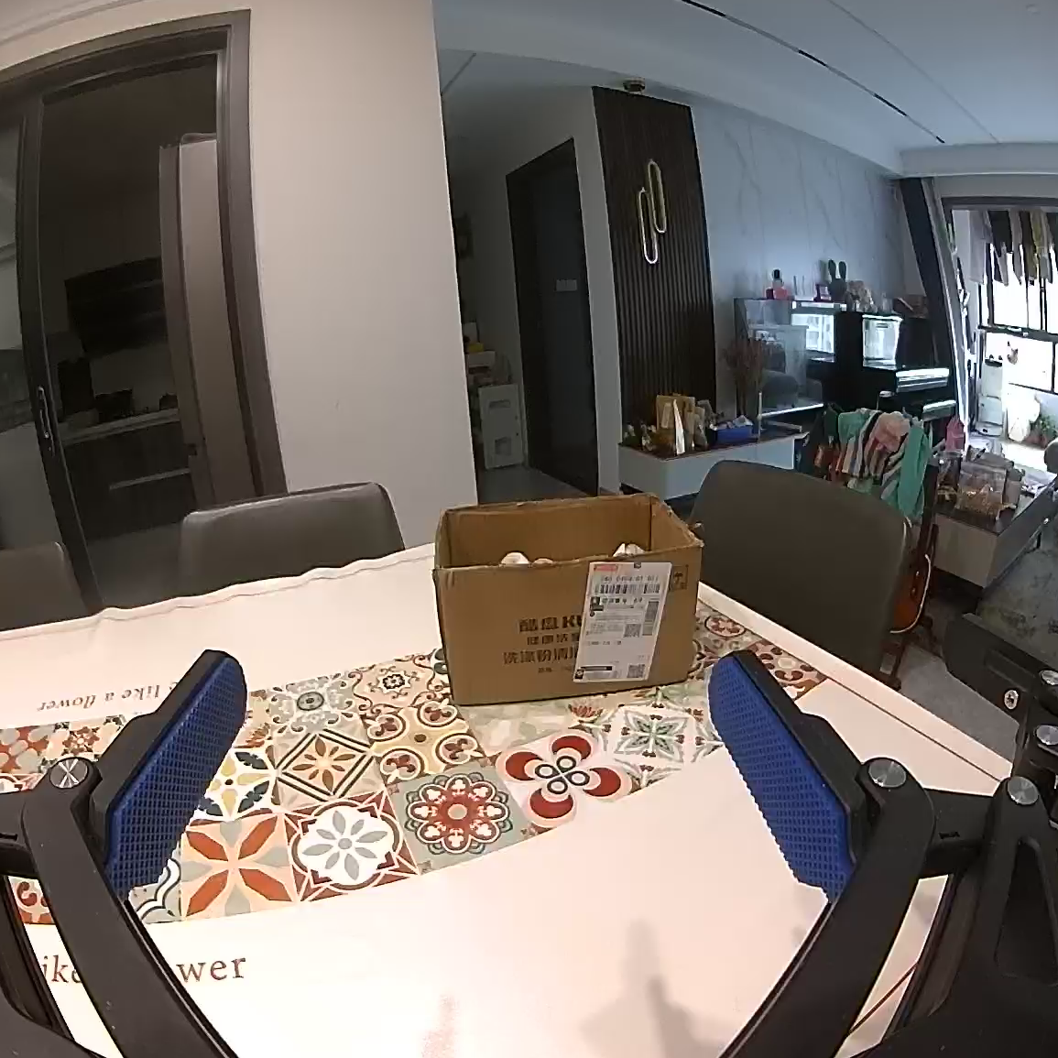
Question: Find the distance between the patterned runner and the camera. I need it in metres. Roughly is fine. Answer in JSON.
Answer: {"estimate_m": 0.40}

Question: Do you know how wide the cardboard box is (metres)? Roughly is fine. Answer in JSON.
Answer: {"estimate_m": 0.23}

